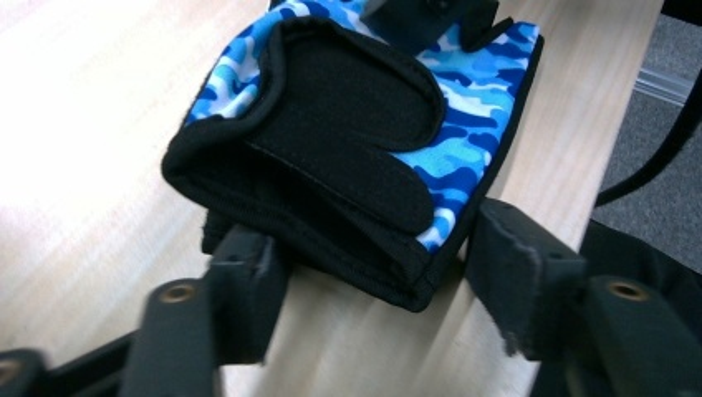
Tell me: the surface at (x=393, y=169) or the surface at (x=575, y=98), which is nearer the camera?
surface at (x=393, y=169)
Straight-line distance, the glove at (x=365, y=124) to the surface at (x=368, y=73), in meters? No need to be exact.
0.02
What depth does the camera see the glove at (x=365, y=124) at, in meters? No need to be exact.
0.11
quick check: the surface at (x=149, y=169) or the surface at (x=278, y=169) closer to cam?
surface at (x=278, y=169)
